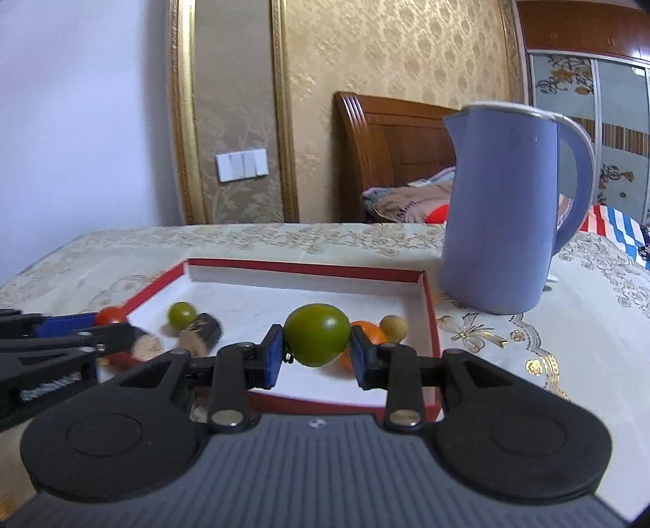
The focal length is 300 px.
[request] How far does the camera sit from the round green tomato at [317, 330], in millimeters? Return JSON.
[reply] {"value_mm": 132}
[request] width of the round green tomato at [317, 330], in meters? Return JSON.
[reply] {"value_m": 0.031}
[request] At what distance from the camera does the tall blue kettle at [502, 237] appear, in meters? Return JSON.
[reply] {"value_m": 0.285}
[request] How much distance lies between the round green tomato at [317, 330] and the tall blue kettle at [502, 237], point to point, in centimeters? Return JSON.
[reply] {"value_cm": 25.9}
